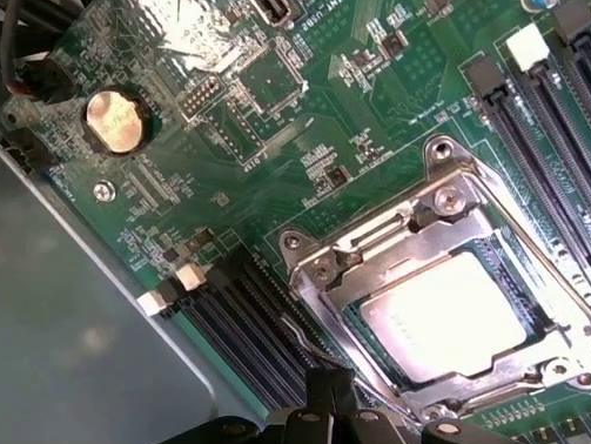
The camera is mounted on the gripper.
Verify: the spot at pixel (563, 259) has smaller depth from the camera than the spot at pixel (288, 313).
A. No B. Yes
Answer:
B. Yes
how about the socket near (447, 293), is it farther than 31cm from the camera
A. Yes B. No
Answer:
B. No
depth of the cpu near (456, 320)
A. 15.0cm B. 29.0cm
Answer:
A. 15.0cm
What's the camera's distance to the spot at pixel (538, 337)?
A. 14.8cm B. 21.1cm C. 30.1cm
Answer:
A. 14.8cm
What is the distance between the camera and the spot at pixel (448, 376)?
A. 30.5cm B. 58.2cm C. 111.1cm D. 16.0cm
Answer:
D. 16.0cm
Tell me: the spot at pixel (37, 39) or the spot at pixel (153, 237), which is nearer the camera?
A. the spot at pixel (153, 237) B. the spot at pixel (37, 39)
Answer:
B. the spot at pixel (37, 39)
